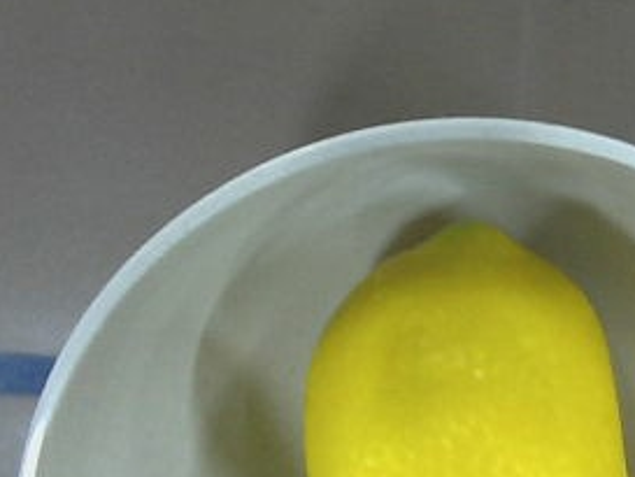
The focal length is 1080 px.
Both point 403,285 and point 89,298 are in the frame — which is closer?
point 403,285

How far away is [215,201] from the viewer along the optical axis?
17.3 cm

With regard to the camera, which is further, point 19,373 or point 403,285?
point 19,373

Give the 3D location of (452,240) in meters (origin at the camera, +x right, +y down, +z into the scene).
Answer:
(0.026, 0.000, 0.207)

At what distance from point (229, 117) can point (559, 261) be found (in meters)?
0.079

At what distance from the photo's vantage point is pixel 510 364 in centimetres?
18.6

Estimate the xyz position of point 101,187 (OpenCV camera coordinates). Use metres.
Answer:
(-0.048, -0.012, 0.251)

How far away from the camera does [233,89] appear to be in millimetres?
241

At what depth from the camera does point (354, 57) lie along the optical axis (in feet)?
0.773

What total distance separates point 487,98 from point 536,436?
0.080 meters

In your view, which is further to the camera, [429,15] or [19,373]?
[19,373]

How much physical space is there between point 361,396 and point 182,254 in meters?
0.041

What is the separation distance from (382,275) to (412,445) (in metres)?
0.034

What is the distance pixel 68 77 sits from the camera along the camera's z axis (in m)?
0.247

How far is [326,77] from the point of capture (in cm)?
23.7

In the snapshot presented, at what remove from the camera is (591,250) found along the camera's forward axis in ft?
0.739

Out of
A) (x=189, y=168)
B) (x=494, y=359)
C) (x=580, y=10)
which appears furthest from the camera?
(x=189, y=168)

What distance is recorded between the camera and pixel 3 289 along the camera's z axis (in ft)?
0.850

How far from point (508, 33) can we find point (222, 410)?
100mm

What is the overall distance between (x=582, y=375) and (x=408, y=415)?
0.032m

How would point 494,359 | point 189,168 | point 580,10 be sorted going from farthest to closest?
1. point 189,168
2. point 580,10
3. point 494,359

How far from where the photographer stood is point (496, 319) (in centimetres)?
18.9

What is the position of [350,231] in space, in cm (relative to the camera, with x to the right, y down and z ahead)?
(0.7, -0.2, 23.6)
